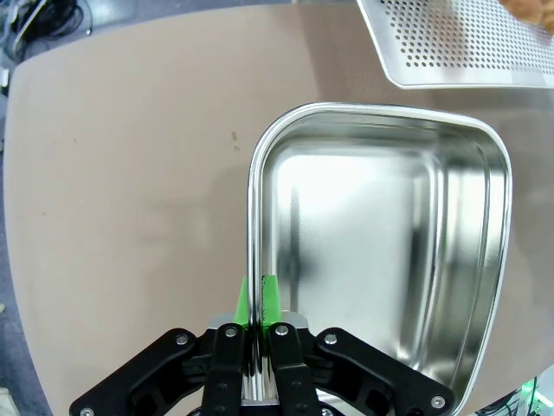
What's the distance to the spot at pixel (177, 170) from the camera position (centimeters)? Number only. 32.0
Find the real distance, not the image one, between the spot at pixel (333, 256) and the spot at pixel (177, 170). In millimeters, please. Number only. 210
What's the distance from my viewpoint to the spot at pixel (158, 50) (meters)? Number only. 0.321
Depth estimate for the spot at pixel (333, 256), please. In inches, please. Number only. 7.0
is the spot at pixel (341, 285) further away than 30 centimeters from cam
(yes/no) no
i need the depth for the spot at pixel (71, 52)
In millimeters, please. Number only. 311
